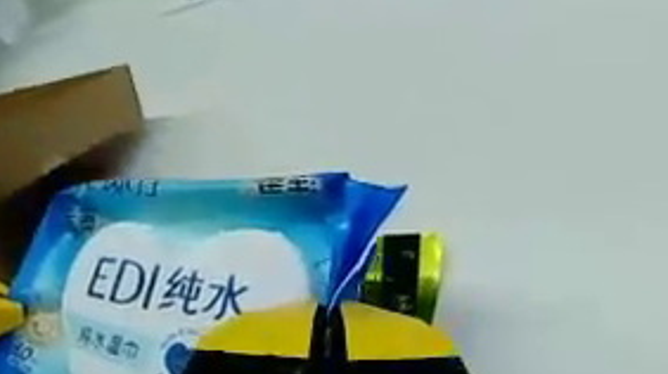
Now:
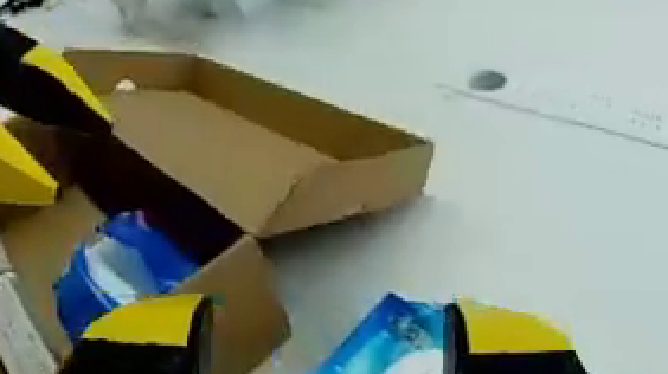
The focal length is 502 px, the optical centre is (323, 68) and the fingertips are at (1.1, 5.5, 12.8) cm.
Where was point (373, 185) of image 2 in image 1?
[63, 130]
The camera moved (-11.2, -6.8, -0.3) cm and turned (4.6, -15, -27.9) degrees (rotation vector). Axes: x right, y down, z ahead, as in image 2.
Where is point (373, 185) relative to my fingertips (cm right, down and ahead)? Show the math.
Match in image 1: (63, 130)
Lens distortion: too large to triangulate
Estimated depth ≈ 28.5 cm
Right of the camera ≈ 2.9 cm
Down from the camera ≈ 6.8 cm
Offset = (right, down, depth) - fingertips = (2.9, 6.8, 28.5) - (1.1, 5.5, 12.8) = (1.8, 1.3, 15.7) cm
Is that point where the fingertips would close? no
